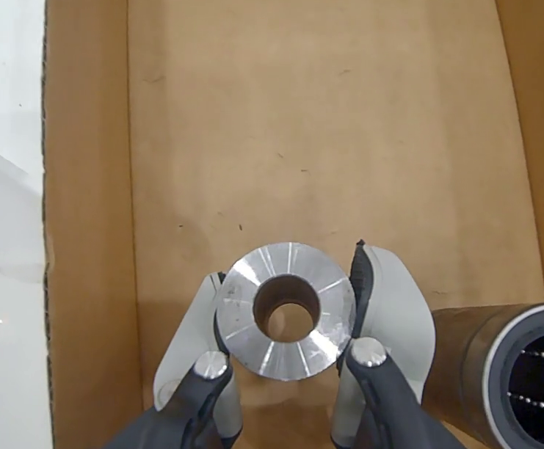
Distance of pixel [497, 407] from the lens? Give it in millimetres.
It's 88mm away.

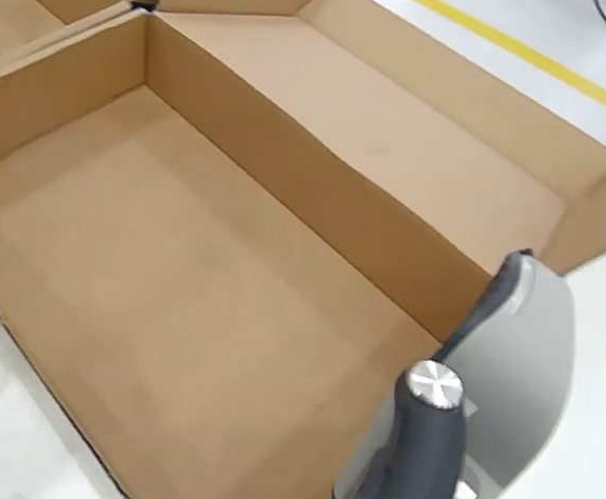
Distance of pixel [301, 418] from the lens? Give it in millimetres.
It's 301mm away.

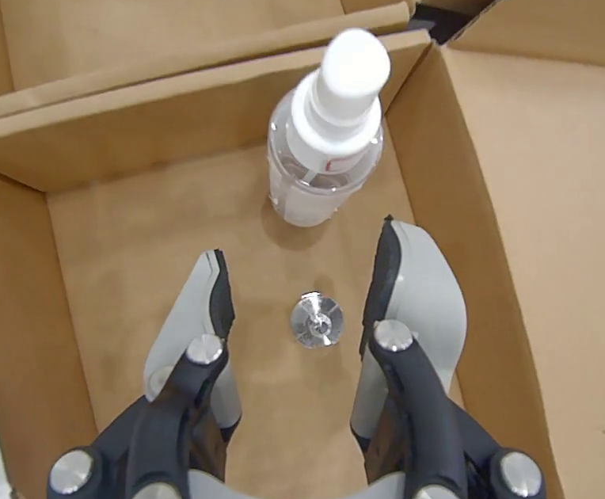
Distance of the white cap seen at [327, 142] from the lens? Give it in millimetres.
It's 106mm away.

